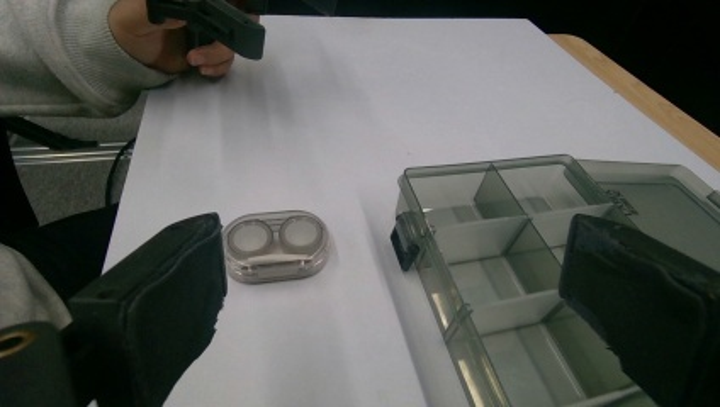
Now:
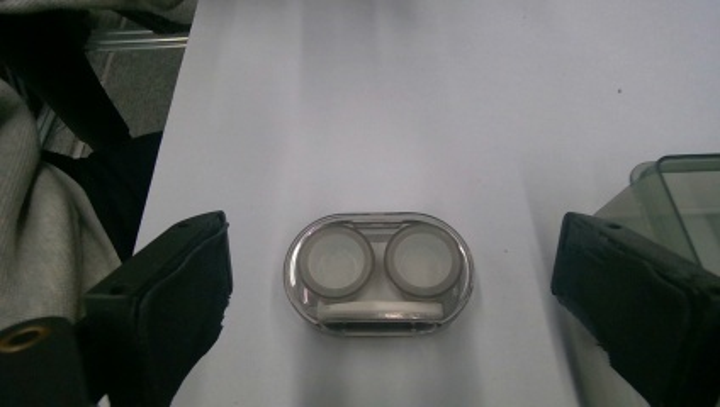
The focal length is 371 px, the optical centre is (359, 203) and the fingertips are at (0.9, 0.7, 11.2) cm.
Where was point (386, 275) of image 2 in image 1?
[280, 243]
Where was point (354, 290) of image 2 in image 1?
[261, 251]
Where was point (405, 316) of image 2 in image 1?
[292, 260]
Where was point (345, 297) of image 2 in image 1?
[257, 254]
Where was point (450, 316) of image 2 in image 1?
[318, 258]
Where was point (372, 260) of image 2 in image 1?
[271, 235]
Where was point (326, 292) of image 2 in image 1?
[245, 253]
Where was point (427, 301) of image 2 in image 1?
[304, 253]
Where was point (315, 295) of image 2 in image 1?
[238, 255]
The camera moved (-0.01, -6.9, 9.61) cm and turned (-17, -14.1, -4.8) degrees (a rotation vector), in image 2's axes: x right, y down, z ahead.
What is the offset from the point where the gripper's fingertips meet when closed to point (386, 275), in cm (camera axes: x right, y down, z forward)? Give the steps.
Same point in image 1: (280, 243)
Lens distortion: small
Corrected for the turn = (280, 243) rotated by (17, 14.1, 4.8) degrees = (374, 129)
Parallax in y = 129 - 275 = -146 px
Pixels from centre = 129 - 203 = -74 px
Depth = (focal length * move down - pixels from centre * move ahead) / parallax = (371 * (-6.9) - (-74) * 9.61) / (-146) = (-2559.9 - (-711.14)) / (-146) = -1848.76 / (-146) = 12.7 cm
Right of the camera = (x - centre x) * depth / focal length = (386 - 359) * 12.7 / 371 = 0.9 cm
Down from the camera = (y - centre y) * depth / focal length = (275 - 203) * 12.7 / 371 = 2.5 cm
Offset = (right, down, depth) - fingertips = (0.9, 2.5, 12.7) - (0.9, 0.7, 11.2) = (0.0, 1.8, 1.5) cm
If I closed now, would that point be between the fingertips? no
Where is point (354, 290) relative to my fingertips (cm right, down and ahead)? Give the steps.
Same point in image 1: (261, 251)
Lens distortion: small
Corrected for the turn = (261, 251) rotated by (17, 14.1, 4.8) degrees = (356, 135)
Parallax in y = 135 - 290 = -155 px
Pixels from centre = 135 - 203 = -68 px
Depth = (focal length * move down - pixels from centre * move ahead) / parallax = (371 * (-6.9) - (-68) * 9.61) / (-155) = (-2559.9 - (-653.48)) / (-155) = -1906.42 / (-155) = 12.3 cm
Right of the camera = (x - centre x) * depth / focal length = (354 - 359) * 12.3 / 371 = -0.2 cm
Down from the camera = (y - centre y) * depth / focal length = (290 - 203) * 12.3 / 371 = 2.9 cm
Offset = (right, down, depth) - fingertips = (-0.2, 2.9, 12.3) - (0.9, 0.7, 11.2) = (-1.1, 2.2, 1.1) cm
If I closed now, would that point be between the fingertips? no
